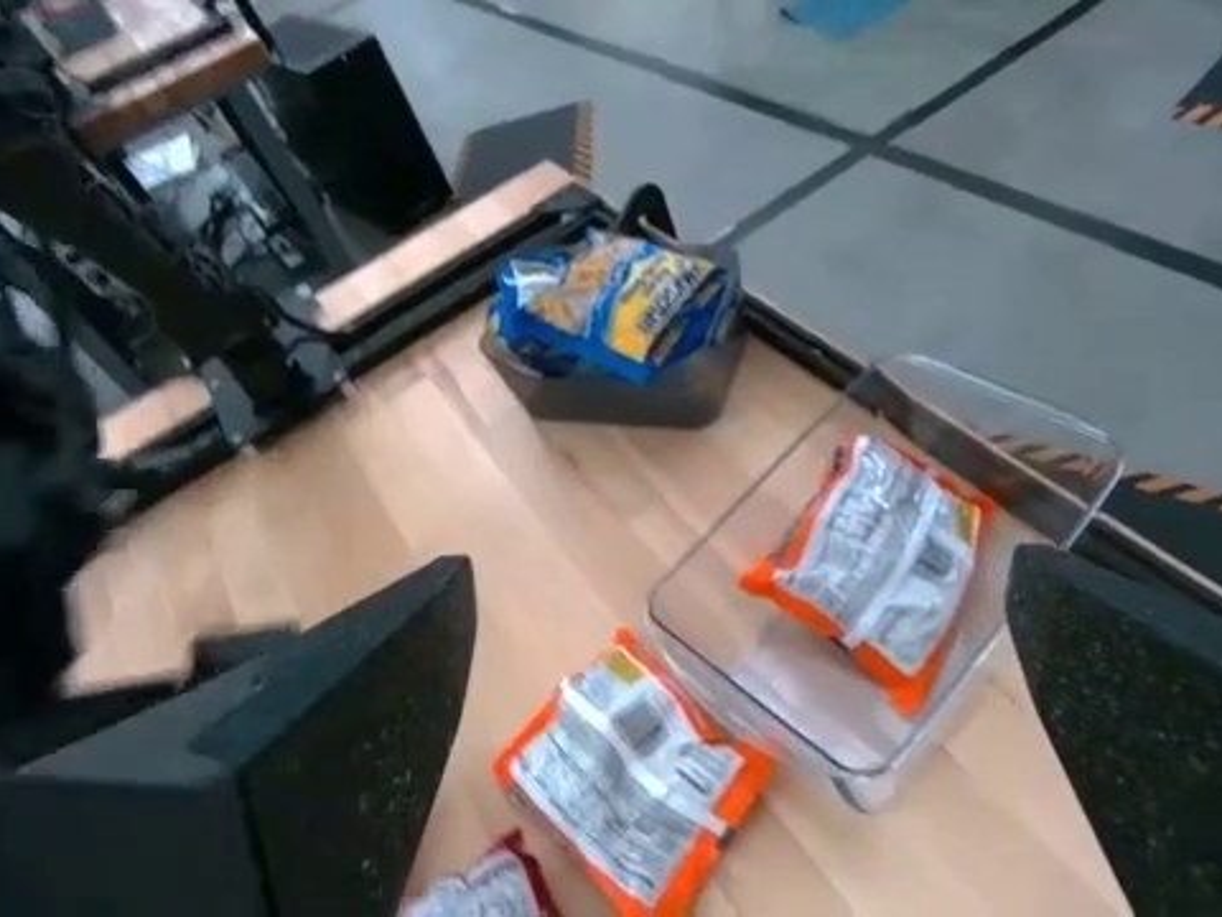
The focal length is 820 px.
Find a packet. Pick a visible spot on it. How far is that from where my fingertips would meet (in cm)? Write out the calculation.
Where the fingertips would meet: at (745, 598), depth ≈ 10.9 cm
Packet: at (619, 762), depth ≈ 46.7 cm
Forward = object depth - fingertip depth = 46.7 - 10.9 = 35.8 cm
Right of the fingertips ≈ -3.6 cm
Down from the fingertips ≈ 15.5 cm
Distance = √(forward² + right² + down²) = √(35.8² + (-3.6)² + 15.5²) = 39.2 cm
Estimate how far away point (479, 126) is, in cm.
332.7
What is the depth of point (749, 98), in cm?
287.4
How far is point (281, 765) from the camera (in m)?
0.064
